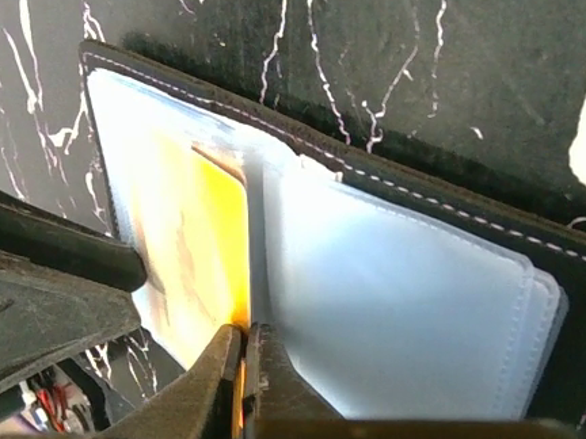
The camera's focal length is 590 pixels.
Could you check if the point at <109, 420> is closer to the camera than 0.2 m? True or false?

False.

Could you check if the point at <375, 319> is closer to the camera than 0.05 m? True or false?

False.

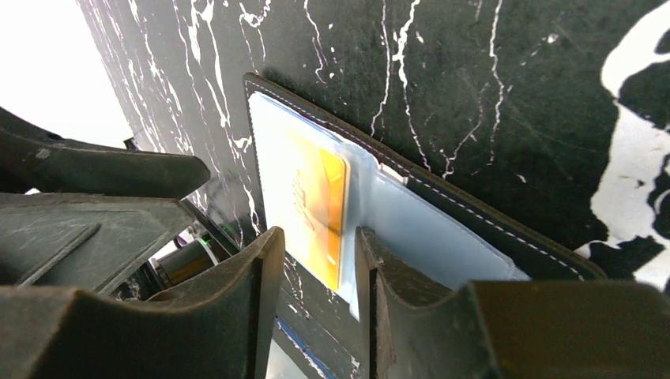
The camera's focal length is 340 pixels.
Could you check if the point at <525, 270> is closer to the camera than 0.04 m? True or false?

False.

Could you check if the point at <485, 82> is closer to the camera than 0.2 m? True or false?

True.

